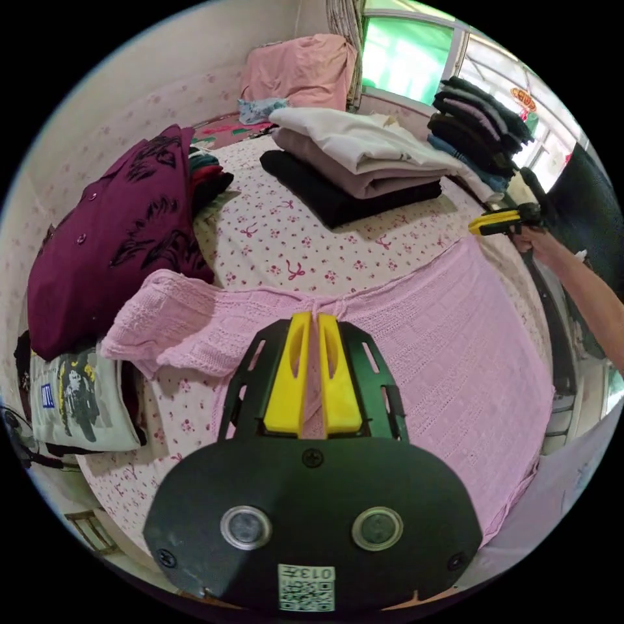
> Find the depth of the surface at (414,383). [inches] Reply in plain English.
It's roughly 7.3 in from the lens.
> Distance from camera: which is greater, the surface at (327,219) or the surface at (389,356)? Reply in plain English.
The surface at (327,219) is the farther one.
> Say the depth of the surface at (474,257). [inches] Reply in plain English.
10.8 in.
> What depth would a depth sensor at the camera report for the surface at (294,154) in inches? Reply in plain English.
That's 10.4 in.
